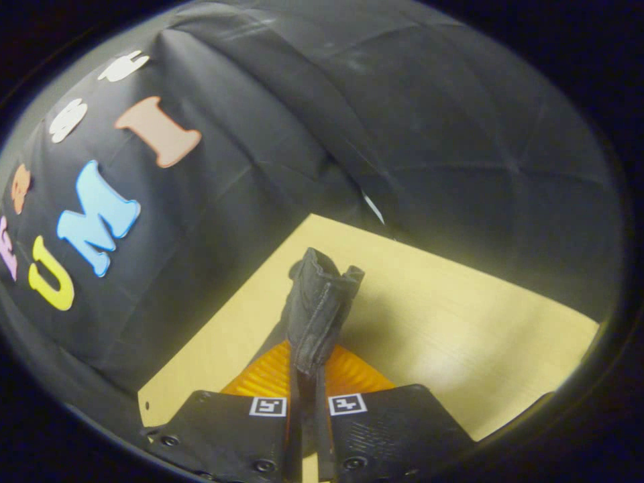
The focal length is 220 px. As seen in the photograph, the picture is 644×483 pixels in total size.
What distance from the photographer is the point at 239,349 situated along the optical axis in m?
0.37

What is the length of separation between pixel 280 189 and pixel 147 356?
3.120 ft

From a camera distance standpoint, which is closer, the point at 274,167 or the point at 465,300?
the point at 465,300

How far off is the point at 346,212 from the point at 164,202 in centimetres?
61.8

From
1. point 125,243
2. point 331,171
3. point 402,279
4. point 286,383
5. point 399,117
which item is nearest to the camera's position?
point 286,383

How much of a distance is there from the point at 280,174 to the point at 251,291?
42.7cm

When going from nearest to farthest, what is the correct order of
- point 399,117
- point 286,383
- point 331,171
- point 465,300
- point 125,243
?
point 286,383 < point 465,300 < point 399,117 < point 125,243 < point 331,171

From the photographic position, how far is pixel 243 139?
563 mm

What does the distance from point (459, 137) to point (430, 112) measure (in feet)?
0.26

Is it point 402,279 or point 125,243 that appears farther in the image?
point 125,243

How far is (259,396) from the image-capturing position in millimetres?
62

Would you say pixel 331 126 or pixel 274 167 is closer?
pixel 331 126

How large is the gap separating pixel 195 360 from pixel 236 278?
1.125ft

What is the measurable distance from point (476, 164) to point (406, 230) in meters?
0.41

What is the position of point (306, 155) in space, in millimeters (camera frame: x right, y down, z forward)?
(-44, -320, 650)

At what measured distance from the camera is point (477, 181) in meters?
0.36

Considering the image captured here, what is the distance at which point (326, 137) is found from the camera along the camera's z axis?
58.0 cm

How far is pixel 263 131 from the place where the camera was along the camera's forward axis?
0.57m

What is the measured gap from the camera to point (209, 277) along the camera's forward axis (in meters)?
0.62

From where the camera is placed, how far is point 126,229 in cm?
44.2

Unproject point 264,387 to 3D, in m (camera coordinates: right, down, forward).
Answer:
(-0.023, 0.071, 0.070)

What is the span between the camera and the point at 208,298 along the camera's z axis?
63.1 cm

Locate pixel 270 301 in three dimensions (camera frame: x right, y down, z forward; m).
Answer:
(-0.111, 0.147, 0.437)
